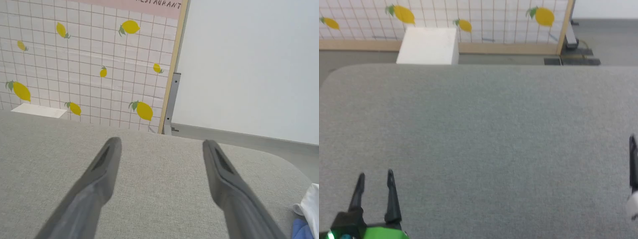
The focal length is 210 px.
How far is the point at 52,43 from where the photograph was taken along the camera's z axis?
866 millimetres

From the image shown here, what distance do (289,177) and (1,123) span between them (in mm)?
611

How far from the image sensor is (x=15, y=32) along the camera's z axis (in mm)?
848

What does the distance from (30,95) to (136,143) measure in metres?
0.811

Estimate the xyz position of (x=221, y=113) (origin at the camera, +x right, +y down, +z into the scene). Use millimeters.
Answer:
(339, -30, 1144)

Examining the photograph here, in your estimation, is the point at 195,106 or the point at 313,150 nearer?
the point at 195,106

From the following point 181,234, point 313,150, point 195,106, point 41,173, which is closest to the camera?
point 181,234

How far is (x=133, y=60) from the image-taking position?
893 millimetres

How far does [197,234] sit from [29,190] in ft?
0.747

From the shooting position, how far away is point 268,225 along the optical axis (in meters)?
0.062

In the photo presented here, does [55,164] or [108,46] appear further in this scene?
[108,46]

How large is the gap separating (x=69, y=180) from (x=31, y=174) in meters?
0.056

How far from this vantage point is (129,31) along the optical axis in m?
0.843

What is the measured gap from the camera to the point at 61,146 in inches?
14.26

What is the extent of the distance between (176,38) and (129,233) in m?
0.781

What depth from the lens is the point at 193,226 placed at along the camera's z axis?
0.862 feet

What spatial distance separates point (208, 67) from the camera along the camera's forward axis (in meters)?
1.038

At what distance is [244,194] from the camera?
0.241ft

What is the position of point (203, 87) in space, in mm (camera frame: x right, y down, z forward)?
(231, -167, 1081)

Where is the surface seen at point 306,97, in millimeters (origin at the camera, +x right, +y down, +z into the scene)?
(779, -119, 1101)

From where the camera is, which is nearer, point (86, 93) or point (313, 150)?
point (86, 93)

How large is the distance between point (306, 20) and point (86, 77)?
3.383 ft

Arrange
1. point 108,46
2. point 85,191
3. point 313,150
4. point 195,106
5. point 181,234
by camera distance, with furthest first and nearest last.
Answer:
point 313,150 → point 195,106 → point 108,46 → point 181,234 → point 85,191
